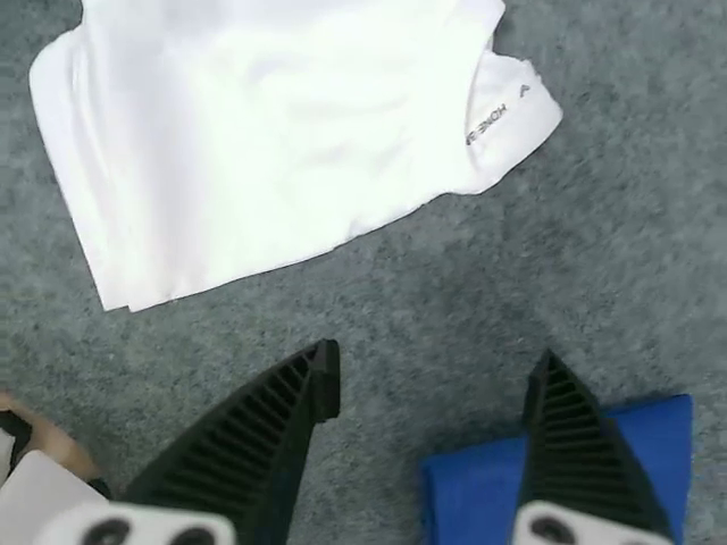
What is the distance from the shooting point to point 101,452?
24.8cm

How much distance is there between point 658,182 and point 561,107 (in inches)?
3.02

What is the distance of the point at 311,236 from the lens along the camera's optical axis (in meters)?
0.250

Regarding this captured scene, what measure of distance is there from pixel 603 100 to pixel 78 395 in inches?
11.76

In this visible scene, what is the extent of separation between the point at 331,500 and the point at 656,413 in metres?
0.194

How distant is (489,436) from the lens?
301 mm

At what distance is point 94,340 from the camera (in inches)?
9.30

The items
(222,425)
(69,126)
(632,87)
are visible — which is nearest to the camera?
(222,425)

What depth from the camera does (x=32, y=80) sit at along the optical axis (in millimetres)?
209

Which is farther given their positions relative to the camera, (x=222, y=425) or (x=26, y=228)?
(x=26, y=228)

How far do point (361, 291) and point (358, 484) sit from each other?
0.110 metres

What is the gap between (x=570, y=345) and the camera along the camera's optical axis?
0.991 feet

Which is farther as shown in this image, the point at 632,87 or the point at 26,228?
the point at 632,87

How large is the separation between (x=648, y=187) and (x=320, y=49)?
0.196 metres

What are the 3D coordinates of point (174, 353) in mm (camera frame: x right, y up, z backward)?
(-88, -41, -246)

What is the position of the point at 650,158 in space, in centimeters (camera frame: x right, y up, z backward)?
(16.1, 6.1, -28.7)

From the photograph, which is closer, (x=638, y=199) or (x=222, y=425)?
(x=222, y=425)

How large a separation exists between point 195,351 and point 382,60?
0.163 metres

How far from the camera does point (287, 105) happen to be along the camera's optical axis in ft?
0.770

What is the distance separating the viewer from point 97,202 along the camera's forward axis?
225 millimetres

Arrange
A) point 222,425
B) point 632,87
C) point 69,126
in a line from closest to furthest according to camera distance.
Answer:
point 222,425
point 69,126
point 632,87

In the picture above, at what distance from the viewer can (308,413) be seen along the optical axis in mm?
114

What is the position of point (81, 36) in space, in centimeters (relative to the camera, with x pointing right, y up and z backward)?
(-11.3, 9.4, -21.0)
